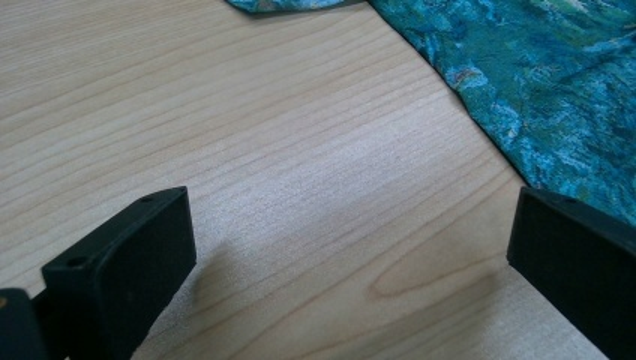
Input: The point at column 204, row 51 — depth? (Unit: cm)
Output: Approx. 14 centimetres
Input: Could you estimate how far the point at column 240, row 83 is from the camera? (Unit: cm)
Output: Approx. 13 centimetres
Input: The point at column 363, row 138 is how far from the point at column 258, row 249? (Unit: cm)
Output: Approx. 6 centimetres
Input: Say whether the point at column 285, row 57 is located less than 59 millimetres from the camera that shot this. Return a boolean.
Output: False
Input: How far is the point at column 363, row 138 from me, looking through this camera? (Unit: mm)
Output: Approx. 122 millimetres
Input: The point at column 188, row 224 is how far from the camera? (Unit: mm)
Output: Approx. 83 millimetres
